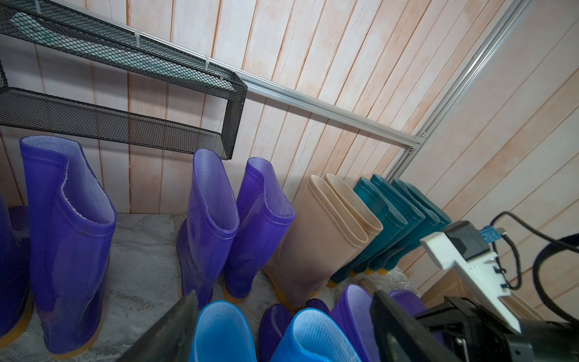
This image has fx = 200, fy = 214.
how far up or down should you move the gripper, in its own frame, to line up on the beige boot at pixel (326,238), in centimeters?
Down by 15.3 centimeters

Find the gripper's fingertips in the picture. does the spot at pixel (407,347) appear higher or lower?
Lower

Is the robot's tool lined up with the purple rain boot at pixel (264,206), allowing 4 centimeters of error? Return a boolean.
False

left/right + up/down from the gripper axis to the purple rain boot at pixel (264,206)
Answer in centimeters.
Left by 3.0 centimeters / down by 7.3 centimeters

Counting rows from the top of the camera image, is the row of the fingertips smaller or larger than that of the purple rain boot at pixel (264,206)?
Larger

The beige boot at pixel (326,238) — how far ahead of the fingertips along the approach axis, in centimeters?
21.8 centimeters

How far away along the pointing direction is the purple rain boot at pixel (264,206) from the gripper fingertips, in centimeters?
18.9 centimeters

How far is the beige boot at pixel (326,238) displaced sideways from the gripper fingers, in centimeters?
Right by 7.5 centimeters

